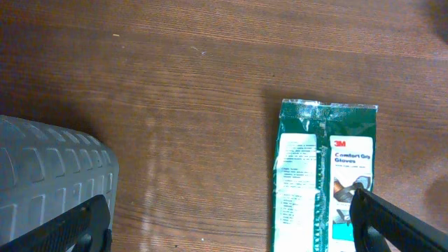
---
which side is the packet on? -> right
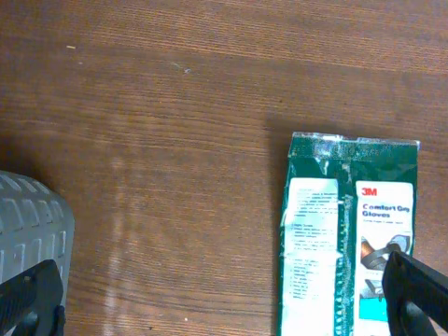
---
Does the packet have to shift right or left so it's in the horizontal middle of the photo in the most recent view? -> left
